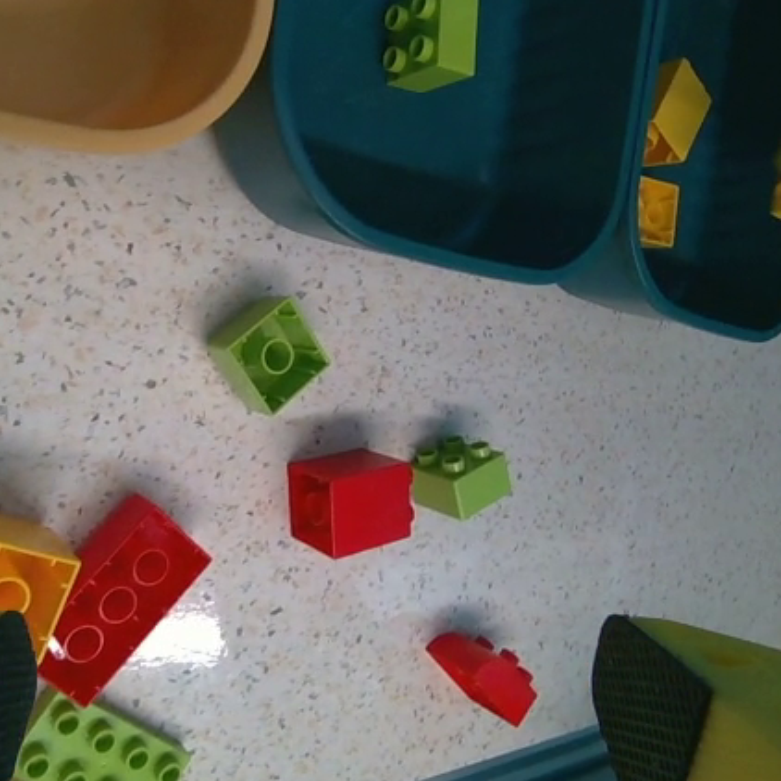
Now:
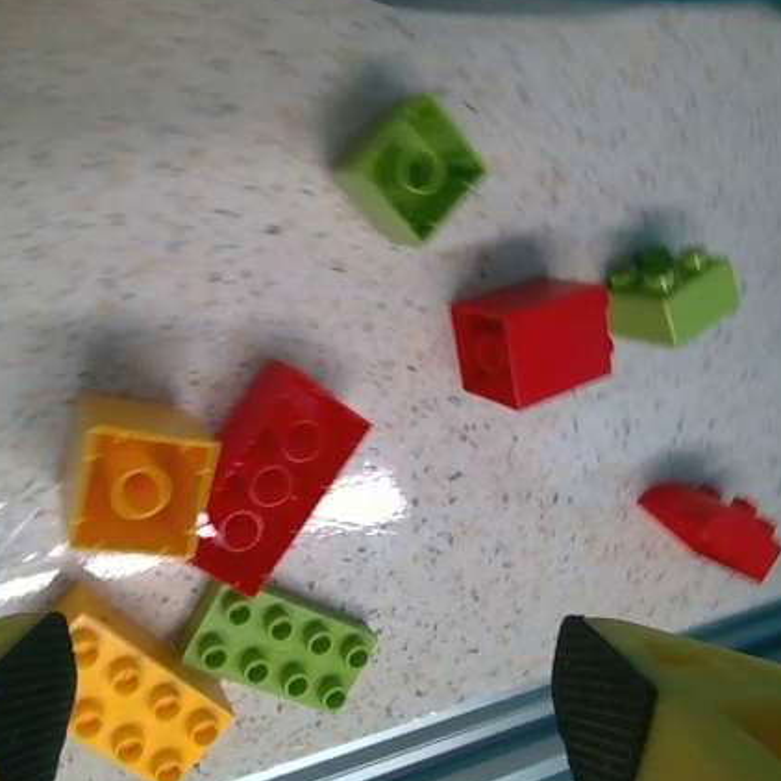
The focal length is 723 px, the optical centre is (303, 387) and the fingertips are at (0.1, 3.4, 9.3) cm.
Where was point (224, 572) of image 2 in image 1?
[63, 681]
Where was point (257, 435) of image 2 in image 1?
[112, 557]
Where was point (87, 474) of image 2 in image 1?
out of view
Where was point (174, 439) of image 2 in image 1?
[44, 554]
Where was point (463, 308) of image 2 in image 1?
[297, 468]
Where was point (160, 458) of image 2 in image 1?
[22, 569]
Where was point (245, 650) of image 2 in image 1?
[65, 762]
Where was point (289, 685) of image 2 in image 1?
out of view
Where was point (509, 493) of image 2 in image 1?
[321, 630]
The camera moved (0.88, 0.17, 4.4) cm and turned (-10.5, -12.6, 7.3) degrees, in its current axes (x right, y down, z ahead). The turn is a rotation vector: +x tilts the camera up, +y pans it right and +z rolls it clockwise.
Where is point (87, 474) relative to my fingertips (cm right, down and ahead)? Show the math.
Same point in image 1: out of view, so can't triangulate
Depth ≈ 17.3 cm
Right of the camera = (x − centre x) × depth / focal length = (87 − 303) × 17.3 / 723 = -5.2 cm
Down from the camera = (y − centre y) × depth / focal length = (474 − 387) × 17.3 / 723 = 2.1 cm
From the fingertips = (right, down, depth) − fingertips = (-5.2, 2.1, 17.3) − (0.1, 3.4, 9.3) = (-5.3, -1.3, 8.0) cm
Would the fingertips close on that exact spot? no
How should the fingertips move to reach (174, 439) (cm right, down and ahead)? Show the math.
Same point in image 1: (44, 554)
Lens distortion: small
With the camera's turn undone = (44, 554) rotated by (10.5, 12.6, -7.3) degrees = (230, 433)
Parallax in x = 230 − 174 = 56 px
Pixels from centre = 230 − 303 = -73 px
Depth = (focal length × move right − pixels from centre × move ahead) / parallax = (723 × 0.88 − (-73) × 4.4) / 56 = (636.24 − (-321.2)) / 56 = 957.44 / 56 = 17.1 cm
Right of the camera = (x − centre x) × depth / focal length = (174 − 303) × 17.1 / 723 = -3.1 cm
Down from the camera = (y − centre y) × depth / focal length = (439 − 387) × 17.1 / 723 = 1.2 cm
From the fingertips = (right, down, depth) − fingertips = (-3.1, 1.2, 17.1) − (0.1, 3.4, 9.3) = (-3.2, -2.2, 7.8) cm
Would the fingertips close on that exact spot? no
